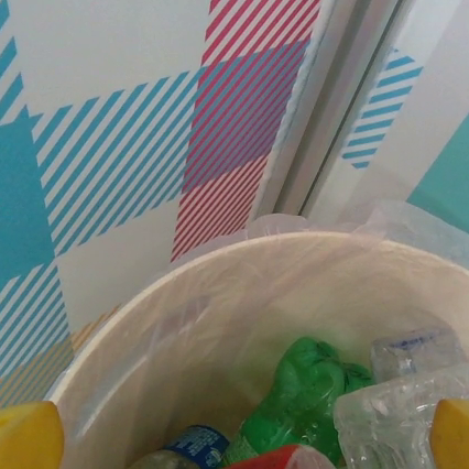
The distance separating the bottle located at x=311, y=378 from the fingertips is one hundred sixty-four millimetres.
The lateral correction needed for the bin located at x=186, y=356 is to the left.
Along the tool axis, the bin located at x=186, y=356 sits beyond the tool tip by one hundred twenty-eight millimetres.
